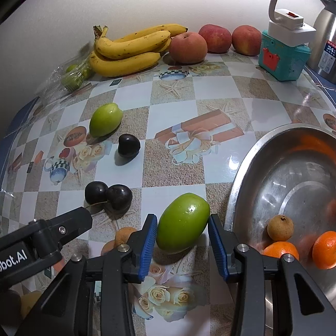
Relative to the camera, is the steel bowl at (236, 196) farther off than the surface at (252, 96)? No.
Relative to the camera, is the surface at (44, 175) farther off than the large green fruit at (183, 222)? Yes.
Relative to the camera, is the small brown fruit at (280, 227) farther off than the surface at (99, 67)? No.
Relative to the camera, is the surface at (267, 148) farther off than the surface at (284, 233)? Yes.
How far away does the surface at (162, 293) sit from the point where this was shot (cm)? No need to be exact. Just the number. 12
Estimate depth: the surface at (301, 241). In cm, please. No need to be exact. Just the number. 11
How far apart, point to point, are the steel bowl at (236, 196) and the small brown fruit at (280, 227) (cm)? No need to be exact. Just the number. 5
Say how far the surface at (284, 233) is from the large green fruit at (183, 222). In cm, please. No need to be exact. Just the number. 9
